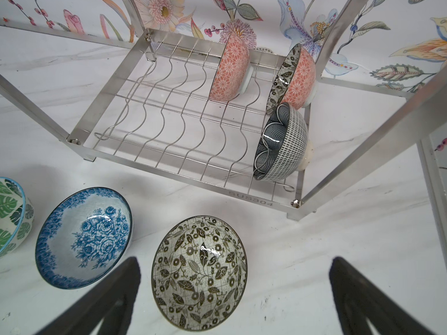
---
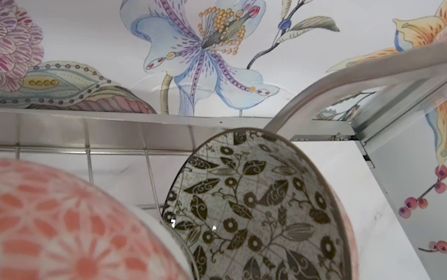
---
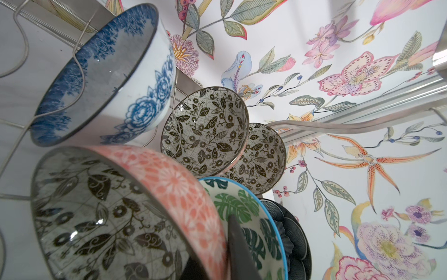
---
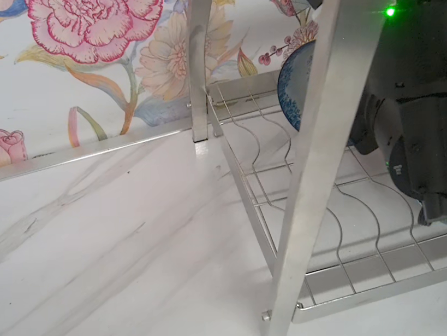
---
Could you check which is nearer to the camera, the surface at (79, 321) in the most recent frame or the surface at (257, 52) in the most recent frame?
the surface at (79, 321) in the most recent frame
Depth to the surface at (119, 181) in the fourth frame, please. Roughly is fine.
about 46 cm
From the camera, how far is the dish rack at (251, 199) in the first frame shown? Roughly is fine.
about 28 cm
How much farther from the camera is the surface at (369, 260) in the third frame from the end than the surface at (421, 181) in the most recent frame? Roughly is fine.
12 cm
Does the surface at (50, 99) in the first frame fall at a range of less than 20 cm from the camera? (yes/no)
no
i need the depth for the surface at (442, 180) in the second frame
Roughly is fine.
about 45 cm
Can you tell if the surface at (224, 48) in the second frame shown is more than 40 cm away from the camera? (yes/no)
no
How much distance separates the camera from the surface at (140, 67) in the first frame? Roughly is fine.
about 47 cm
